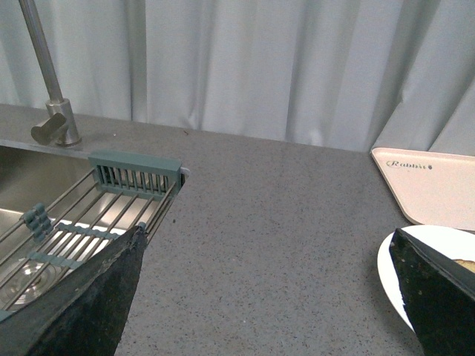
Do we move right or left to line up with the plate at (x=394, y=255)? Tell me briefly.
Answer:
Measured against the claw, the plate at (x=394, y=255) lies right.
